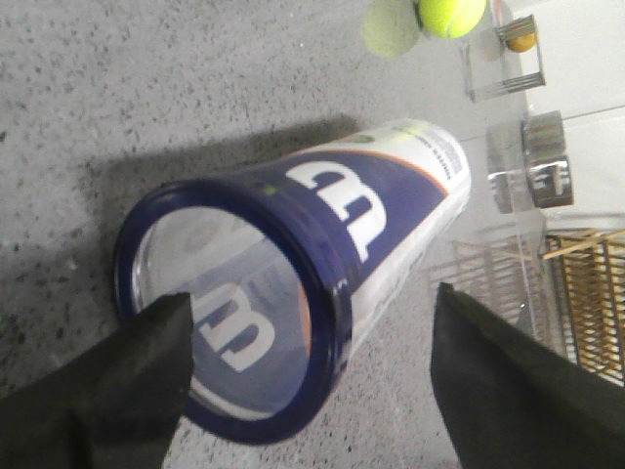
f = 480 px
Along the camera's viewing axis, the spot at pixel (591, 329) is 129 centimeters out.
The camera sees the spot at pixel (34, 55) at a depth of 14 centimeters.
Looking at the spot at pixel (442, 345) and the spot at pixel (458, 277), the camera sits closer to the spot at pixel (442, 345).
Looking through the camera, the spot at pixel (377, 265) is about 15 centimeters away.
